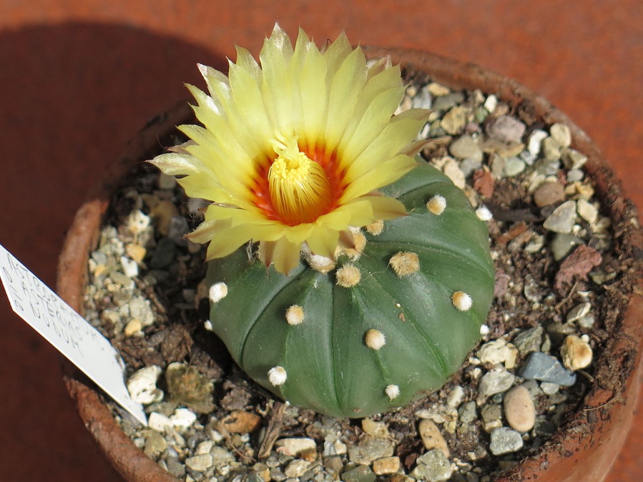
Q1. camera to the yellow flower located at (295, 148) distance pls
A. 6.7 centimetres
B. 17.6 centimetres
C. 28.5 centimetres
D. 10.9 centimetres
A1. B.

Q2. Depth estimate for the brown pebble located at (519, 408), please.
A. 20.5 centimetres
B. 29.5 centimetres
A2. A.

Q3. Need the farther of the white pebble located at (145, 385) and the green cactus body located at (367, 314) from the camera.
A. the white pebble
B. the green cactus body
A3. A.

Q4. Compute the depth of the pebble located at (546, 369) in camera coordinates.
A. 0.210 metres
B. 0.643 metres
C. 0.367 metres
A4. A.

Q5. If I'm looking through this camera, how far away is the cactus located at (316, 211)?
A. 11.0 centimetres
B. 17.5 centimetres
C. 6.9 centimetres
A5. B.

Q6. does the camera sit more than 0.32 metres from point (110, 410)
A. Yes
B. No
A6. B.

